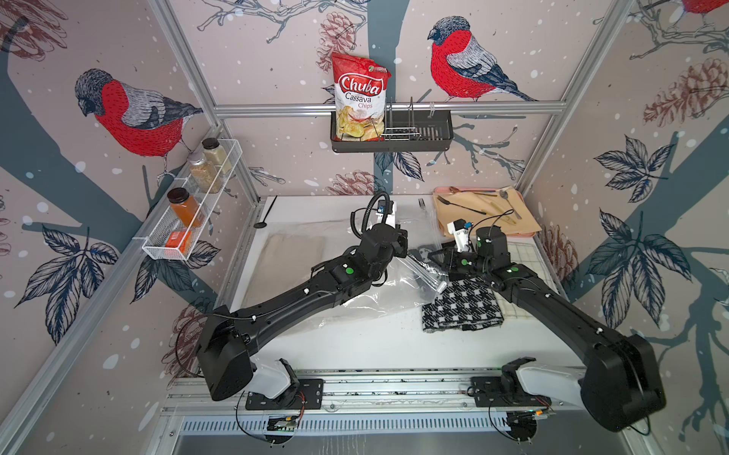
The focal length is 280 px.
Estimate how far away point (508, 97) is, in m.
0.964
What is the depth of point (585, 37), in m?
0.811
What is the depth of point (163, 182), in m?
0.762
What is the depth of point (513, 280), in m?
0.589
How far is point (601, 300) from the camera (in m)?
0.834
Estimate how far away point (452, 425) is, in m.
0.705
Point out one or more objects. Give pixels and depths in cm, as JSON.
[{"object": "orange spice jar", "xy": [185, 207], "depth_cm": 67.8}, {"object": "small orange box", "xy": [178, 239], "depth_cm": 68.5}, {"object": "silver fork", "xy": [422, 204], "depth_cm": 121.2}, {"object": "pale green spice jar", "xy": [215, 153], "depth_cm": 82.0}, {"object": "black spoon at edge", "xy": [262, 225], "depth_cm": 114.1}, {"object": "red Chuba chips bag", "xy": [360, 83], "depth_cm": 79.6}]
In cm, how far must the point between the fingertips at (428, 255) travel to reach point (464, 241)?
11.7
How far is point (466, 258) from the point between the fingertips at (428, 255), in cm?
13.0
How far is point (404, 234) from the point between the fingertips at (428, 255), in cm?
20.6
